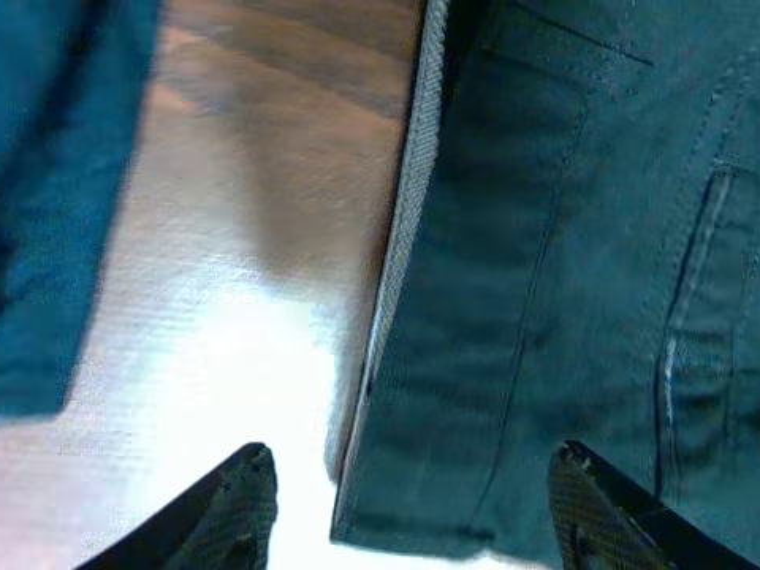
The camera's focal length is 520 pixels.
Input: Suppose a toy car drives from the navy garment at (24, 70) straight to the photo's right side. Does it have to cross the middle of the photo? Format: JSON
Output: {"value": "yes"}
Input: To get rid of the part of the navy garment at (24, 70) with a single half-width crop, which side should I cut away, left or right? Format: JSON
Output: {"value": "left"}
